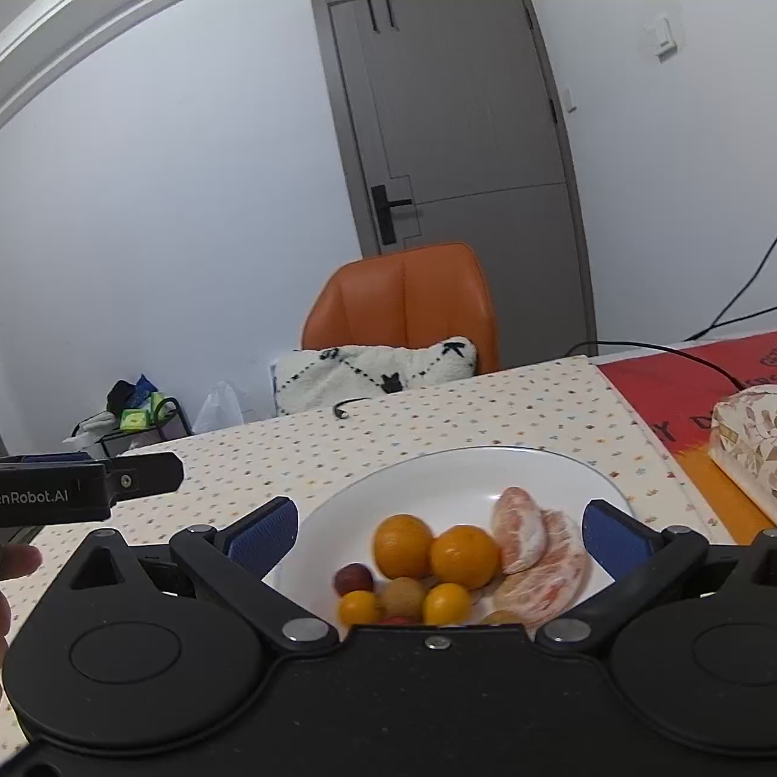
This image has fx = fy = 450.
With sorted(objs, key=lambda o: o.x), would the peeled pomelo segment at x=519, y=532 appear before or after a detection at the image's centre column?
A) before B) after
B
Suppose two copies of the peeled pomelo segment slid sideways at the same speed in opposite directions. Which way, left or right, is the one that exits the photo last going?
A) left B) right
A
